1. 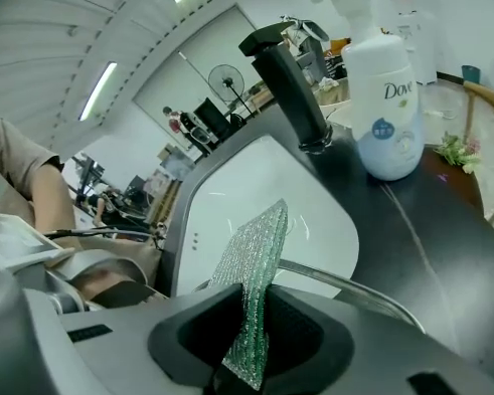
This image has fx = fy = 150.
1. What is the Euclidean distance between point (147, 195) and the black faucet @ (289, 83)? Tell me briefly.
Straight line: 412.5 cm.
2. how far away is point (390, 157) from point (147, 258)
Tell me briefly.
Approximately 46.6 cm.
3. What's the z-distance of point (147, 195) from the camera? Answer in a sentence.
The depth is 343.1 cm.
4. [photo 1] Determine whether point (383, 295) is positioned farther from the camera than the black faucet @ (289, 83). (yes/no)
No
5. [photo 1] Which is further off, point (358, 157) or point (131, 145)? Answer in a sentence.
Point (131, 145) is further.
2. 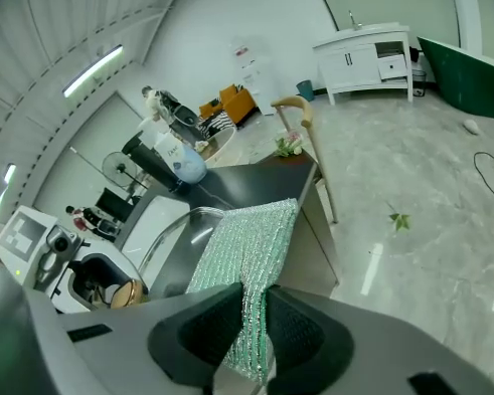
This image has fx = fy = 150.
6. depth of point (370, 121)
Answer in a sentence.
I'd estimate 113.9 cm.
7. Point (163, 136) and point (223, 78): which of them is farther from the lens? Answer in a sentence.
I'd go with point (223, 78).
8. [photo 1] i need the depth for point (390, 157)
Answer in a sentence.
That's 9.5 cm.
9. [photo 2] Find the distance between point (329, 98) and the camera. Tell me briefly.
Somewhere near 178.8 cm.
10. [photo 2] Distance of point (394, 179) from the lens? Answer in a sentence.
It's 74.6 cm away.
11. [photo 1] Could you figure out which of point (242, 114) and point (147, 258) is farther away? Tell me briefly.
Point (242, 114), by depth.
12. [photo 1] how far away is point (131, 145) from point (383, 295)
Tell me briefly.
Around 487.1 cm.
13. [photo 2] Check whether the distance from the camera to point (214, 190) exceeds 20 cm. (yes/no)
Yes
